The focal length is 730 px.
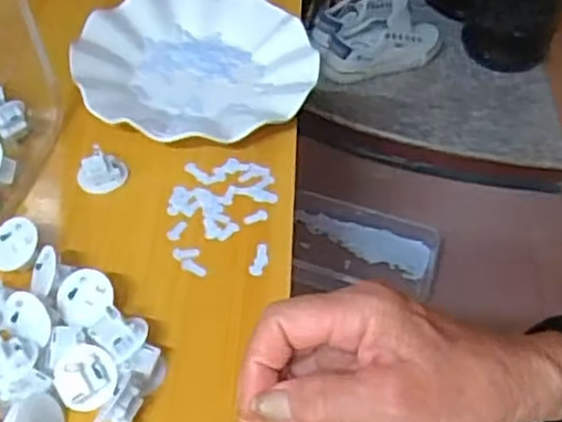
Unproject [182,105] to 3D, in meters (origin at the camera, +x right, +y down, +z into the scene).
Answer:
(-0.074, -0.080, 0.554)

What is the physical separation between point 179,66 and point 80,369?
0.28m

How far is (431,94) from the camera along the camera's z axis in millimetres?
1325

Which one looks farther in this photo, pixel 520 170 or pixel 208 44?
pixel 520 170

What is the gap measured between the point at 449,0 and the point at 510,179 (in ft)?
1.44

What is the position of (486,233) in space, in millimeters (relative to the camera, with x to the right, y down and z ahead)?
(355, 39, 1266)

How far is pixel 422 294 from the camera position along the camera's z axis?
111.3 centimetres

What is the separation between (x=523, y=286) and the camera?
1249 mm

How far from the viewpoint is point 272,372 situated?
324mm

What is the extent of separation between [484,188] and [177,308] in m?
0.92

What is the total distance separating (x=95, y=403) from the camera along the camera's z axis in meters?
0.39

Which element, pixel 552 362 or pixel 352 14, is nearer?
pixel 552 362

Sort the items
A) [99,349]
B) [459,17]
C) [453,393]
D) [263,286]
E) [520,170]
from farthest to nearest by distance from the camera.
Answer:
[459,17]
[520,170]
[263,286]
[99,349]
[453,393]

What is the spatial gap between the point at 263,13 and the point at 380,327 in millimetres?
390

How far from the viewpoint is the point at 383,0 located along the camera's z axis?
1.38m

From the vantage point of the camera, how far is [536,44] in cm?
132.9

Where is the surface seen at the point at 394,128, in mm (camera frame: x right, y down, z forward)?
(196, -142, 1258)

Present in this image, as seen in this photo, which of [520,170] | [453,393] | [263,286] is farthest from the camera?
[520,170]

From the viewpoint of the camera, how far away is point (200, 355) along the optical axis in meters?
0.42

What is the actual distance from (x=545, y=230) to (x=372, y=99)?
373mm

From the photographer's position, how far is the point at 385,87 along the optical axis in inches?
52.13

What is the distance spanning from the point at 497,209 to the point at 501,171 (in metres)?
0.07

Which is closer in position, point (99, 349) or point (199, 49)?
point (99, 349)
